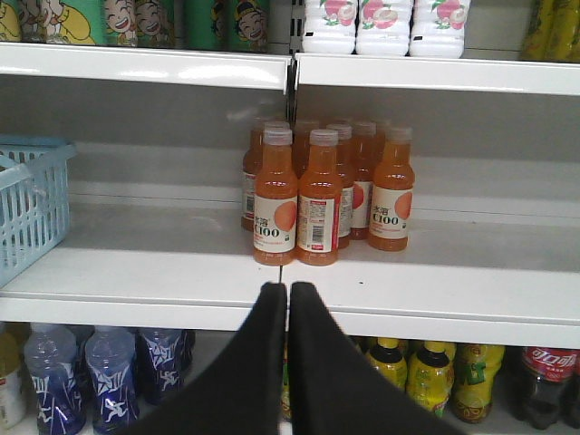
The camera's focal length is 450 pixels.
**Question:** Depth-wise, how much farther is the point at (453, 180) than the point at (244, 363)?
**Answer:** 78.3 cm

**Question:** I'd like to know which is nearer the camera: the point at (91, 130) or the point at (331, 396).
**Answer:** the point at (331, 396)

**Question:** Quick one: the point at (563, 176) nearer the lens than the point at (361, 147)? Yes or no?
**Answer:** no

**Question:** 200 cm — is the point at (572, 174) closer than that to the camera? Yes or no?
**Answer:** yes

**Question:** Estimate the true distance between the point at (361, 147) and the point at (453, 180).
**Answer:** 23.7 cm

